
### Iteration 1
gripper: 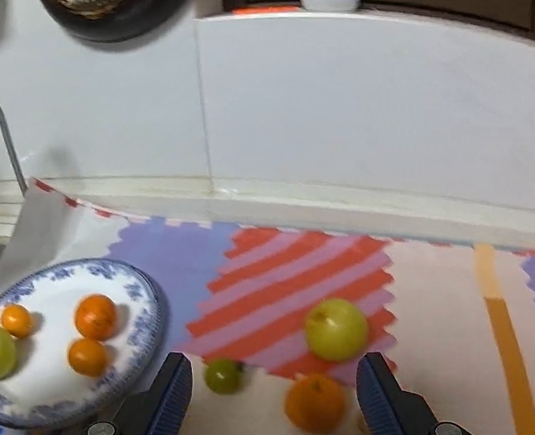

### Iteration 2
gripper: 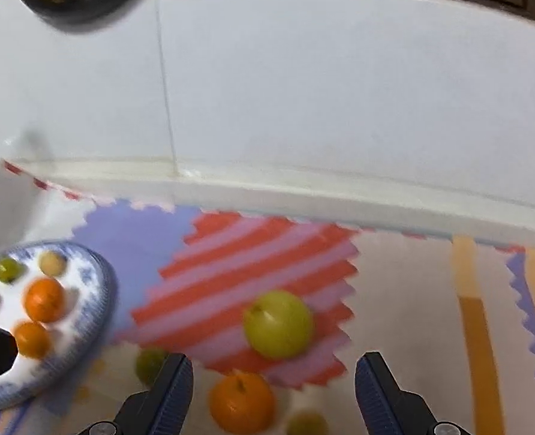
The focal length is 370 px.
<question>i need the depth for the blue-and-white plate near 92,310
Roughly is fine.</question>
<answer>28 centimetres</answer>
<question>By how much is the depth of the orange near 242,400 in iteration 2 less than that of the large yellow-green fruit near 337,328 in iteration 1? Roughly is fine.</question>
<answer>6 centimetres</answer>
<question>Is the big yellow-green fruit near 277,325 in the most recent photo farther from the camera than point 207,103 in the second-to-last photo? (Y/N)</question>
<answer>N</answer>
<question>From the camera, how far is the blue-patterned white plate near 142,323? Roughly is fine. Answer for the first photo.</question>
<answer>31 centimetres</answer>
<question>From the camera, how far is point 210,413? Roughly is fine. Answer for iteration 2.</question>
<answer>22 centimetres</answer>
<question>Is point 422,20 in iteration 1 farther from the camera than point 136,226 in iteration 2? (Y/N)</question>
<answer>N</answer>
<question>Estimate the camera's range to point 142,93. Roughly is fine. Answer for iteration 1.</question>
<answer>40 centimetres</answer>
